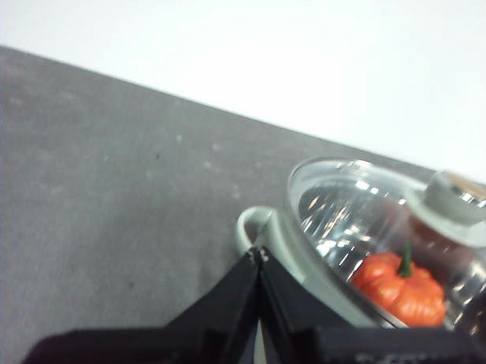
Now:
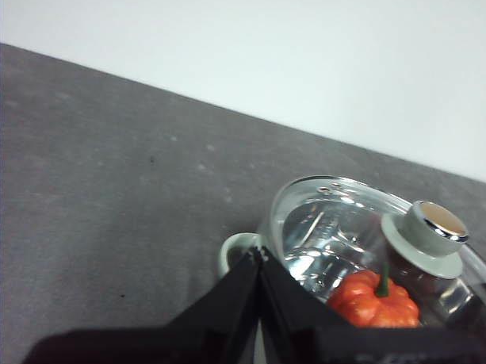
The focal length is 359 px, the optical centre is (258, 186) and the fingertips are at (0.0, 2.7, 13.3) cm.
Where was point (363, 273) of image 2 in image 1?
[384, 255]
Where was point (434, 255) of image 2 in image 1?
[461, 224]
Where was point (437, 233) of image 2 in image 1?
[463, 200]
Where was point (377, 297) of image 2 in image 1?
[400, 278]
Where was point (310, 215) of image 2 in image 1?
[323, 204]
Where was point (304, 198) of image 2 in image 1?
[317, 181]
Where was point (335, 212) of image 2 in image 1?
[349, 200]
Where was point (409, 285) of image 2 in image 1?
[432, 265]
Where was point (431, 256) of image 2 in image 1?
[459, 224]
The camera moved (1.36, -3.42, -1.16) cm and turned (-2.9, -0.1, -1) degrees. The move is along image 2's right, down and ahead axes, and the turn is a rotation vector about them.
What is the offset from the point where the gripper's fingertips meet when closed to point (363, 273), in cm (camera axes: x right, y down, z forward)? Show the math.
Match in image 1: (384, 255)
Lens distortion: small
Corrected for the turn = (384, 255) rotated by (2.9, 0.1, 1) degrees = (383, 239)
Disparity in y = 239 - 273 = -34 px
Pixels from centre = 239 - 186 = 53 px
Depth = (focal length × move down - pixels from centre × move ahead) / disparity = (359 × (-3.42) - 53 × (-1.16)) / (-34) = (-1227.78 - (-61.48)) / (-34) = -1166.3 / (-34) = 34.3 cm
Right of the camera = (x - centre x) × depth / focal length = (363 - 258) × 34.3 / 359 = 10.0 cm
Down from the camera = (y - centre y) × depth / focal length = (273 - 186) × 34.3 / 359 = 8.3 cm
Offset = (right, down, depth) - fingertips = (10.0, 8.3, 34.3) - (0.0, 2.7, 13.3) = (10.0, 5.6, 21.0) cm
Would the fingertips close on that exact spot? no
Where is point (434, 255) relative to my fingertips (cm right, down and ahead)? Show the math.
Match in image 1: (461, 224)
Lens distortion: small
Corrected for the turn = (461, 224) rotated by (2.9, 0.1, 1) degrees = (460, 209)
Disparity in y = 209 - 255 = -46 px
Pixels from centre = 209 - 186 = 23 px
Depth = (focal length × move down - pixels from centre × move ahead) / disparity = (359 × (-3.42) - 23 × (-1.16)) / (-46) = (-1227.78 - (-26.68)) / (-46) = -1201.1 / (-46) = 26.1 cm
Right of the camera = (x - centre x) × depth / focal length = (434 - 258) × 26.1 / 359 = 12.8 cm
Down from the camera = (y - centre y) × depth / focal length = (255 - 186) × 26.1 / 359 = 5.0 cm
Offset = (right, down, depth) - fingertips = (12.8, 5.0, 26.1) - (0.0, 2.7, 13.3) = (12.8, 2.3, 12.8) cm
Would the fingertips close on that exact spot? no
